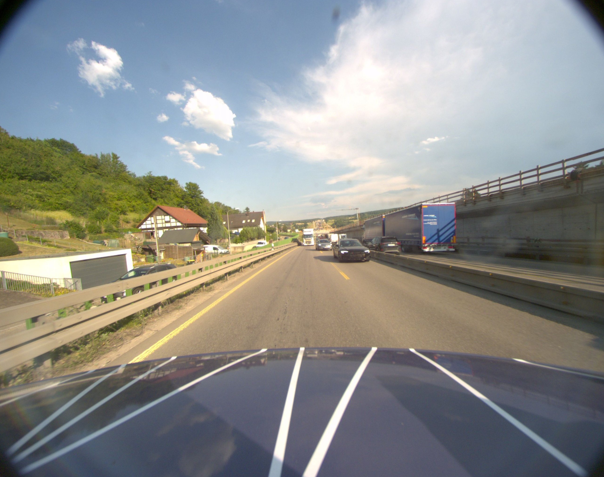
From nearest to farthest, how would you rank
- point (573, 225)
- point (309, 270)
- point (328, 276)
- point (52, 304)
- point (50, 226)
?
1. point (328, 276)
2. point (309, 270)
3. point (52, 304)
4. point (573, 225)
5. point (50, 226)

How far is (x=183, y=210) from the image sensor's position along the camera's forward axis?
159 feet

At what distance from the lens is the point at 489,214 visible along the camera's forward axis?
18733 millimetres

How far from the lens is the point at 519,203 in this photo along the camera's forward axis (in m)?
15.4

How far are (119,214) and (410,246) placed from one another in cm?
5930

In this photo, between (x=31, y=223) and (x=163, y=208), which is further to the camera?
(x=163, y=208)

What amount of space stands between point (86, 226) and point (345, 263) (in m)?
41.4

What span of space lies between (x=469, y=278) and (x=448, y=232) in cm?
1148

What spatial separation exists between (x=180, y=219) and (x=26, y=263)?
29789 millimetres

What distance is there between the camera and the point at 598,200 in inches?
457

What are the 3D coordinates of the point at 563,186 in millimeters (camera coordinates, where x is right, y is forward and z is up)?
(15402, 12556, 3052)

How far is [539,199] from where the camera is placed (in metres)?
14.1

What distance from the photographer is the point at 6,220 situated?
27.9 m

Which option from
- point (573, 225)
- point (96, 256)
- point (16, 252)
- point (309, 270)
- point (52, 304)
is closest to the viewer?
point (309, 270)

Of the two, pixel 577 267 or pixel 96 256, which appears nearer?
pixel 577 267

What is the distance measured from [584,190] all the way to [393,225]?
11.8 metres

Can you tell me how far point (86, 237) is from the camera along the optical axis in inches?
1201

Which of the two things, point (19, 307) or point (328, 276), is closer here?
point (328, 276)

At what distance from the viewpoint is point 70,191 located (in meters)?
41.9

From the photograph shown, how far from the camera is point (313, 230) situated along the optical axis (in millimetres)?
52869

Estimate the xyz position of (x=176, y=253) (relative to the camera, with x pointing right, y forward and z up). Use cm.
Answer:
(-1593, 2707, -192)

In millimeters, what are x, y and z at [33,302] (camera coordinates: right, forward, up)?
(-14706, 11701, -3515)

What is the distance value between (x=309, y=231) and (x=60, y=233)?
40276 mm
